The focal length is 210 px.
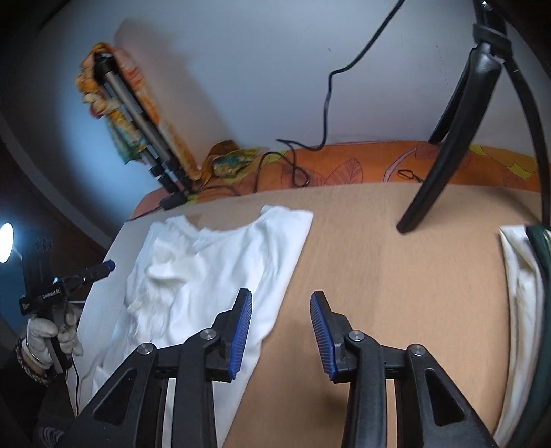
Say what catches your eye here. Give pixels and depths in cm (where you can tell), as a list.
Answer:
- small lamp (6, 247)
- white shirt (220, 272): 18.7 cm
- folded tripod (138, 128): 24.7 cm

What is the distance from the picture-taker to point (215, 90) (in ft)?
0.743

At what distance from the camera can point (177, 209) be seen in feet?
1.094

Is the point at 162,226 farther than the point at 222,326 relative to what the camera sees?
Yes

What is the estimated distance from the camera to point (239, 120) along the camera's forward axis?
0.268 m

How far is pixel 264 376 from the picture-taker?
0.129 m

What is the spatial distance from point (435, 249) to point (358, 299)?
73 mm

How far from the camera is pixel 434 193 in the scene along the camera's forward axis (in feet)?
0.387

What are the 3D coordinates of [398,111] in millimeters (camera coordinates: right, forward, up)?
(142, 185, 147)

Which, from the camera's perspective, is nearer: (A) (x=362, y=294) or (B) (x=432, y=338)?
(B) (x=432, y=338)

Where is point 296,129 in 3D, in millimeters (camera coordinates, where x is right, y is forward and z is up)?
(27, 259, 145)

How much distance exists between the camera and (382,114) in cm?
19.7

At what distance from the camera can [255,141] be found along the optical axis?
11.61 inches

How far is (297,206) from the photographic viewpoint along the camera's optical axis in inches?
8.40

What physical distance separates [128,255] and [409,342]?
1.429 ft

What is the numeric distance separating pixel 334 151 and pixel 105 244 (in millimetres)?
1576

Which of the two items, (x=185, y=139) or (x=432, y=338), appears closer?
(x=432, y=338)

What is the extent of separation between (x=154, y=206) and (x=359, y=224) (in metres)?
0.419
